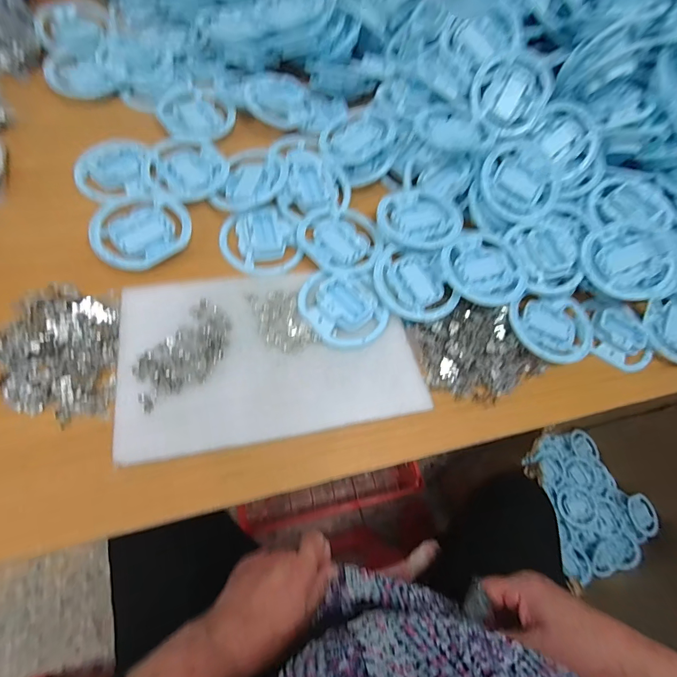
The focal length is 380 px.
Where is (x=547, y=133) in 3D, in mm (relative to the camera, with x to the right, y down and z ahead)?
(298, -292, 545)

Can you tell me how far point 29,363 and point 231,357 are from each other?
18.9 centimetres

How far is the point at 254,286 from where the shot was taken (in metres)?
0.444

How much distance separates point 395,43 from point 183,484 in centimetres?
72.5

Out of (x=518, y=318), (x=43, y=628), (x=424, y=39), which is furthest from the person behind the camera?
(x=43, y=628)

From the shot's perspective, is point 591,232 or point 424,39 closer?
point 591,232

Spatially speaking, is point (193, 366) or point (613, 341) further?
point (613, 341)

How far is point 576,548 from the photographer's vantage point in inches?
41.23

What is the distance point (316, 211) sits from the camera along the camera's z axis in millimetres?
490

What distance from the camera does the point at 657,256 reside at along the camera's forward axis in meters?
0.470

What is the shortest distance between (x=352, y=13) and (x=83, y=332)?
614 millimetres

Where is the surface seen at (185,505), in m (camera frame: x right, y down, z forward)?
(-0.136, 0.148, 0.339)

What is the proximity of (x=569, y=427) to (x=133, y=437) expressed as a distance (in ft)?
4.235

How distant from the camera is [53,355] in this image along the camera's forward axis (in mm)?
372

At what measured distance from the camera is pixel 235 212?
1.550ft

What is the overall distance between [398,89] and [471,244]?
0.267m

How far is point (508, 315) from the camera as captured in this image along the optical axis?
1.540ft

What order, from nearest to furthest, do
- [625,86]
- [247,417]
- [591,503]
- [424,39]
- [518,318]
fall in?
[247,417] → [518,318] → [625,86] → [424,39] → [591,503]

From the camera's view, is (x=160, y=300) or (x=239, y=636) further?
(x=160, y=300)

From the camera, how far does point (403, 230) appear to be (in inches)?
18.90

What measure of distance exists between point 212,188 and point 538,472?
28.94 inches

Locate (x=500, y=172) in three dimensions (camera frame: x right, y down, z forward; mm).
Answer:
(216, -221, 511)

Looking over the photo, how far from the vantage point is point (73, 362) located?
37.5 cm
